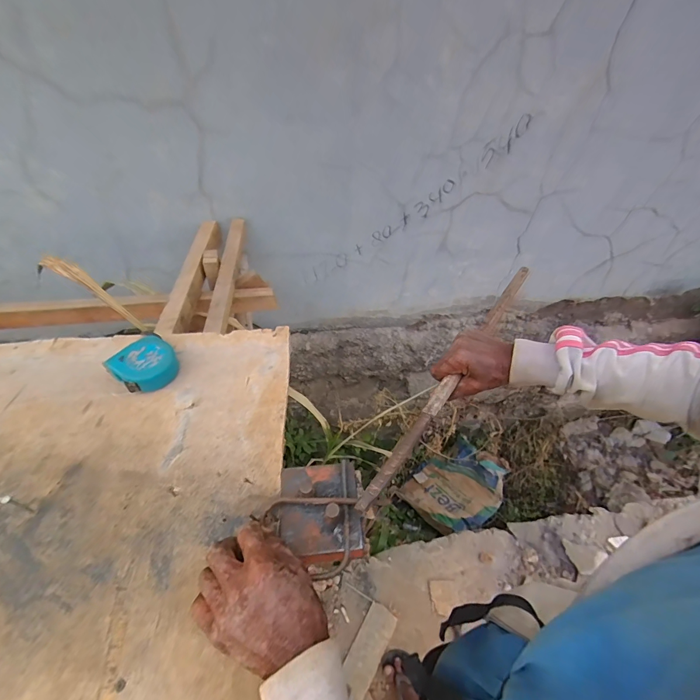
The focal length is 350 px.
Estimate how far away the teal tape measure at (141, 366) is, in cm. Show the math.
Opposite edges: (118, 381), (171, 345)
True size ≈ 9.3 cm
Size in pixels = √((171 − 118)² + (381 − 345)²) = 64 px
Distance from the camera = focal length × true size ÷ size in pixels = 350 × 9.3 ÷ 64 = 50.9 cm
